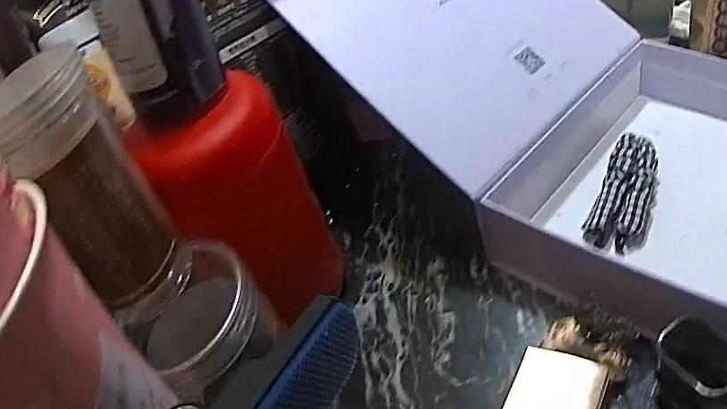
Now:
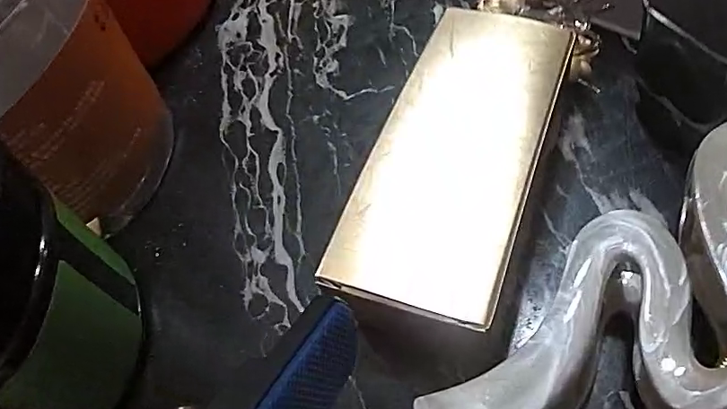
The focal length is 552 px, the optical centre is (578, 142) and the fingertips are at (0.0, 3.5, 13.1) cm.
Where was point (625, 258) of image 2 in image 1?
out of view
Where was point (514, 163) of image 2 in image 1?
out of view
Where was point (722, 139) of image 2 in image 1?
out of view
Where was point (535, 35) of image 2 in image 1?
[584, 375]
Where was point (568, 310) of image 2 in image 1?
out of view
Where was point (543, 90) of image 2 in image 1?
out of view
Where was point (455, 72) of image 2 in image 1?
[533, 401]
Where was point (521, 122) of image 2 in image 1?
out of view
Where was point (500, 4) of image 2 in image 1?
[563, 339]
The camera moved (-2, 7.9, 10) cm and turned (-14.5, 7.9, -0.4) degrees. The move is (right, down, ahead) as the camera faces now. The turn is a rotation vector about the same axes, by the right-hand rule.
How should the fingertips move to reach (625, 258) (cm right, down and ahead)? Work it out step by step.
Match in image 1: out of view, so can't triangulate
Depth by eye ≈ 13.1 cm
Right of the camera = (x - centre x) * depth / focal length = (625 - 578) * 13.1 / 552 = 1.1 cm
Down from the camera = (y - centre y) * depth / focal length = (258 - 142) * 13.1 / 552 = 2.8 cm
From the fingertips = (right, down, depth) - fingertips = (1.1, 2.8, 13.1) - (0.0, 3.5, 13.1) = (1.1, -0.7, 0.0) cm
Between the fingers? yes
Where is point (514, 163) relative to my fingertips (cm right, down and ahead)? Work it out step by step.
Match in image 1: out of view, so can't triangulate
Depth by eye ≈ 14.3 cm
Right of the camera = (x - centre x) * depth / focal length = (514 - 578) * 14.3 / 552 = -1.7 cm
Down from the camera = (y - centre y) * depth / focal length = (163 - 142) * 14.3 / 552 = 0.5 cm
From the fingertips = (right, down, depth) - fingertips = (-1.7, 0.5, 14.3) - (0.0, 3.5, 13.1) = (-1.7, -3.0, 1.2) cm
Between the fingers? no
